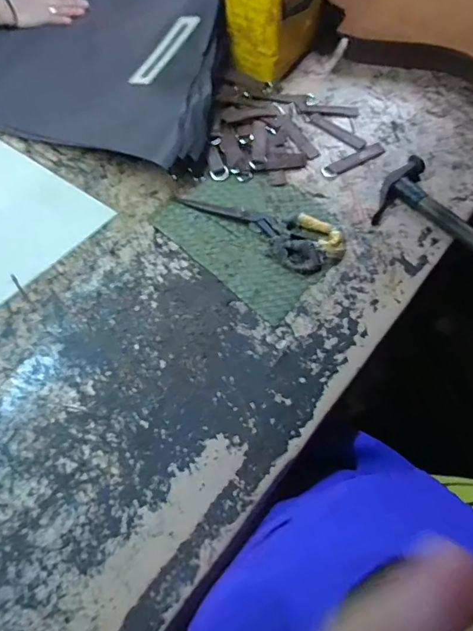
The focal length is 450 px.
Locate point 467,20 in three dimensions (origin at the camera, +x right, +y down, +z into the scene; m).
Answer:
(0.406, -0.517, 0.783)

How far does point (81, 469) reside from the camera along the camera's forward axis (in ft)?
1.603

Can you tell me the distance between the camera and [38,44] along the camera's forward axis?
82.1 centimetres

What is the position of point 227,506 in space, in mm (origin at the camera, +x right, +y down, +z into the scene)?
(-9, 197, 470)

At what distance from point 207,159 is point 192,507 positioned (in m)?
0.477

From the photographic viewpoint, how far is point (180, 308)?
0.572 meters

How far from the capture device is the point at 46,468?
49.1 cm

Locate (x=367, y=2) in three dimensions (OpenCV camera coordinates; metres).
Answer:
(0.239, -0.573, 0.814)

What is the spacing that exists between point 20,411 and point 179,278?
24.5cm

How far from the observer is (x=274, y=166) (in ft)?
2.203

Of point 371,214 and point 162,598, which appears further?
point 371,214

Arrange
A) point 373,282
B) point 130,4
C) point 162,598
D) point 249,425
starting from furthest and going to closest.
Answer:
point 130,4 → point 373,282 → point 249,425 → point 162,598

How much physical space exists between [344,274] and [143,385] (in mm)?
292

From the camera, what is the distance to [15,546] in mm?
458

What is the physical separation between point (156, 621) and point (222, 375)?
24.6cm

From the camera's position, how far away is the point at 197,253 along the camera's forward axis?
61.2 cm

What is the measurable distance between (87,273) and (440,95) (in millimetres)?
652

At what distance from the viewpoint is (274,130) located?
2.307ft

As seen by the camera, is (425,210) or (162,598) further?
(425,210)

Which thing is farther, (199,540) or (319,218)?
(319,218)

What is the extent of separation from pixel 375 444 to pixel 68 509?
0.350m

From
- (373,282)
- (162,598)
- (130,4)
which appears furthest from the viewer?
(130,4)

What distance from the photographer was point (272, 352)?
54.3cm
